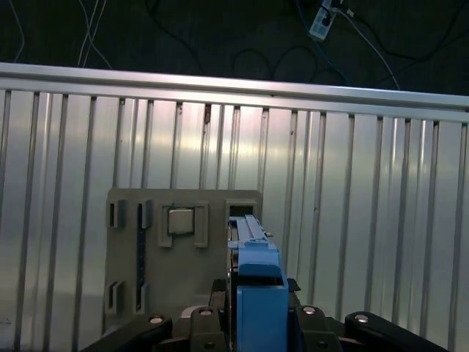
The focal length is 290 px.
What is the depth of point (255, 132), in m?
0.40
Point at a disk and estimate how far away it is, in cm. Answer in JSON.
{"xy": [256, 293], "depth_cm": 11.8}
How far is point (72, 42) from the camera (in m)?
1.26
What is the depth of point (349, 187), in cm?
40.3
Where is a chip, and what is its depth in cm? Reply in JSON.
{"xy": [179, 220], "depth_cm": 38.1}
